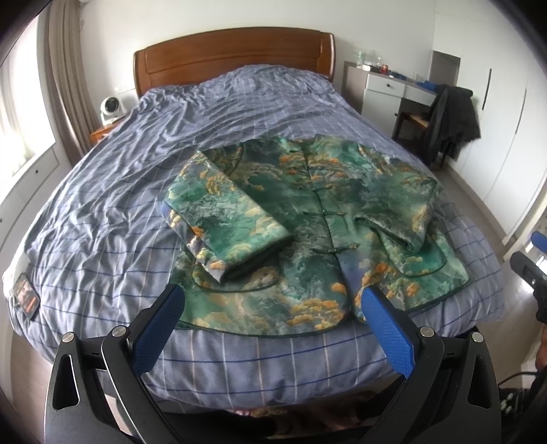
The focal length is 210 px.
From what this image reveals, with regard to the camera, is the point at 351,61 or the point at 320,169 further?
the point at 351,61

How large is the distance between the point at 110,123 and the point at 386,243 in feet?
8.616

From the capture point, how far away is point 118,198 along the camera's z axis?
489 mm

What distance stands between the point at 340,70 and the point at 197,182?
232.1cm

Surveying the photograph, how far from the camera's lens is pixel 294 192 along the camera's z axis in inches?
18.70

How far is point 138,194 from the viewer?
20.10 inches

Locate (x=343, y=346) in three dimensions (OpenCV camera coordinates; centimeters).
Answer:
(10.6, 17.2, 26.7)

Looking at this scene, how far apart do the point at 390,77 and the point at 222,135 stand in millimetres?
1874

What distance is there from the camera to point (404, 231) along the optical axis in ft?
1.143

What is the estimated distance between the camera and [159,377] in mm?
233

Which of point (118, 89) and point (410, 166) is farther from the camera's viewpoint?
point (118, 89)

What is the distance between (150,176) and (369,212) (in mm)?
603

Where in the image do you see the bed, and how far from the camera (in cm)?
(103, 212), 46.8 cm

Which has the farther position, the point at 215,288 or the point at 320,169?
the point at 320,169

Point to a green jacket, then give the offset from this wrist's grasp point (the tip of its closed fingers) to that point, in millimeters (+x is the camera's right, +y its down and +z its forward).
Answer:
[308,219], offset (70, -57, 273)

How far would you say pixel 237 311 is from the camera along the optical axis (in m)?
0.281

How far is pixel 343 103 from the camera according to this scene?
121.2cm

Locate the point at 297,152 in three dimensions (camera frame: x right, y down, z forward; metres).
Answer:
(0.078, -0.240, 0.618)

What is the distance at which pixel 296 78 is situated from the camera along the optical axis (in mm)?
1405
